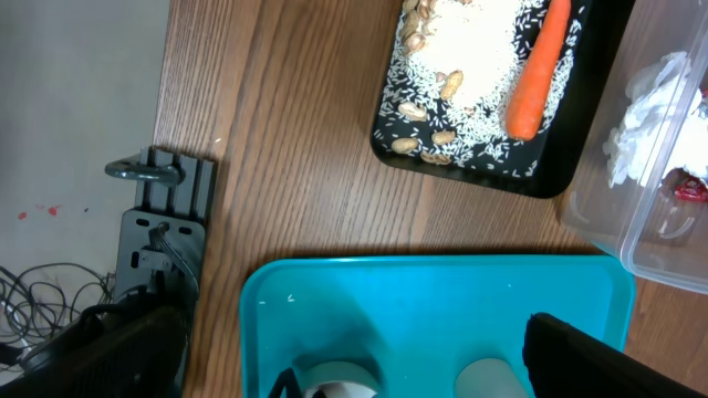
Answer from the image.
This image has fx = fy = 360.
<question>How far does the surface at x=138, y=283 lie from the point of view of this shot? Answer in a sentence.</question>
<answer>The distance between the lens and the surface at x=138, y=283 is 31.0cm.</answer>
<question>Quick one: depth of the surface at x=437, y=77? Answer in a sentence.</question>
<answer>The camera is separated from the surface at x=437, y=77 by 32.2cm.</answer>
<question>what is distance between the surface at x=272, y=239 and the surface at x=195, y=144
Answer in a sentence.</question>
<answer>The estimated distance from the surface at x=195, y=144 to the surface at x=272, y=239 is 11.1cm.</answer>
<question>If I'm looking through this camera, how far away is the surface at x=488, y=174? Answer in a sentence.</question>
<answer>From the viewpoint of this photo, the surface at x=488, y=174 is 35.0cm away.</answer>
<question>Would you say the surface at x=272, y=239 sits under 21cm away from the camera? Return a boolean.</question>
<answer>False</answer>
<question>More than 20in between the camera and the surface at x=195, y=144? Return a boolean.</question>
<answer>False</answer>
